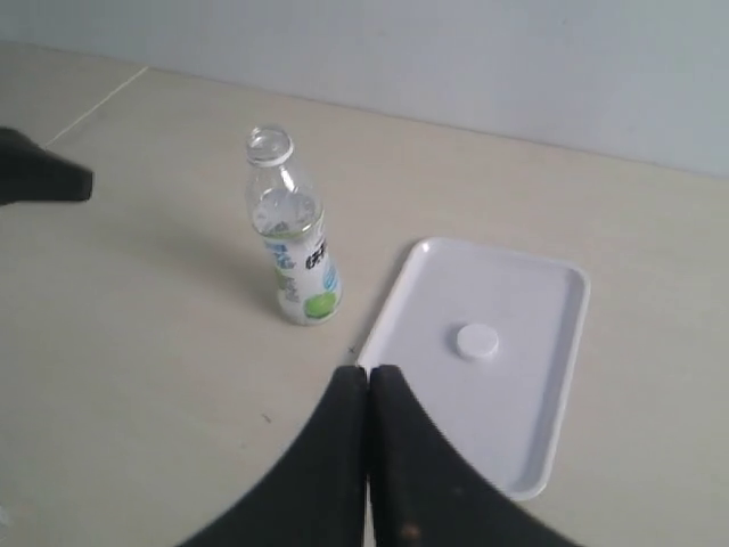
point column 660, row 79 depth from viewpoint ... 629 mm
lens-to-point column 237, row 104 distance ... 945 mm
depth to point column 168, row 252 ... 720 mm
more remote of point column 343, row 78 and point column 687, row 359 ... point column 343, row 78
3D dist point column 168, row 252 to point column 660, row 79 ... 617 mm
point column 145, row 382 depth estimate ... 591 mm
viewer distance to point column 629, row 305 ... 574 mm
